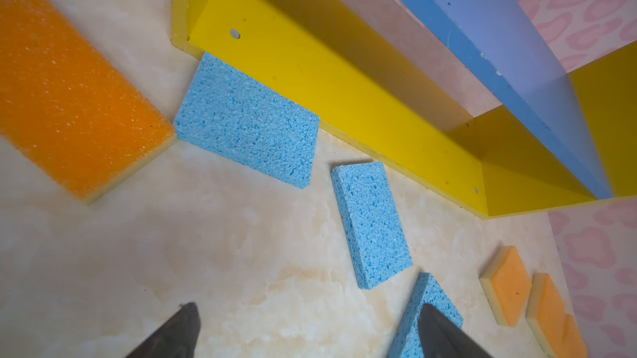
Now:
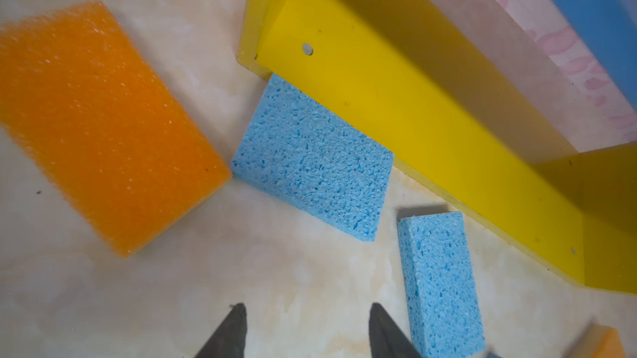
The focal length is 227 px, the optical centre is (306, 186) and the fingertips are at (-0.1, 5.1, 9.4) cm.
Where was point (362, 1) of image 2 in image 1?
out of view
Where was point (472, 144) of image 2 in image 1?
[386, 110]
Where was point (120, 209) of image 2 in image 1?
[71, 157]
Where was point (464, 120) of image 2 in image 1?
[378, 92]
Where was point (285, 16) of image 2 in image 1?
[212, 7]
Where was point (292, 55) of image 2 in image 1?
[222, 38]
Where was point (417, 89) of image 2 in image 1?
[335, 68]
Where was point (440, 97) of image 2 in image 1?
[356, 74]
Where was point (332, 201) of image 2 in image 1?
[269, 153]
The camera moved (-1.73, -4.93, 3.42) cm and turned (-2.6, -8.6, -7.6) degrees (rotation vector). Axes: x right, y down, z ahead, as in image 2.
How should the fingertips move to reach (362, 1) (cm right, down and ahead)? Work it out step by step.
In image 1: out of view, so can't triangulate
Depth by eye ≈ 21.8 cm
Right of the camera ≈ 5.4 cm
Down from the camera ≈ -16.7 cm
From the fingertips = (right, down, depth) - fingertips = (5.4, -16.7, 21.8) - (-0.1, 5.1, 9.4) = (5.5, -21.8, 12.4) cm
Would closing now pinch that exact spot? no
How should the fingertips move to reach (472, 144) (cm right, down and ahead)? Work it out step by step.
In image 1: (386, 110)
Lens distortion: small, but non-square pixels can throw off triangulation
Depth by eye ≈ 25.4 cm
Right of the camera ≈ 18.6 cm
Down from the camera ≈ -4.4 cm
From the fingertips = (right, down, depth) - fingertips = (18.6, -4.4, 25.4) - (-0.1, 5.1, 9.4) = (18.7, -9.5, 16.0) cm
Would closing now pinch that exact spot? no
